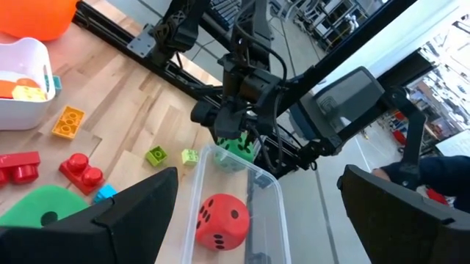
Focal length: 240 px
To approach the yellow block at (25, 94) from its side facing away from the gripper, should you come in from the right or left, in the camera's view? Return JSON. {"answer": "left"}
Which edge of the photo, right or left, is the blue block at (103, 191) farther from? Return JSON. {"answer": "right"}
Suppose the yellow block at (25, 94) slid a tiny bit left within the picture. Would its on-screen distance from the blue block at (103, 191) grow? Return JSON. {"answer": "yes"}
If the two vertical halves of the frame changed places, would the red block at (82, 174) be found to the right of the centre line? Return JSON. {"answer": "yes"}
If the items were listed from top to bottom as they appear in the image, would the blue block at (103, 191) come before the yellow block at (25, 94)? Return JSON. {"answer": "no"}
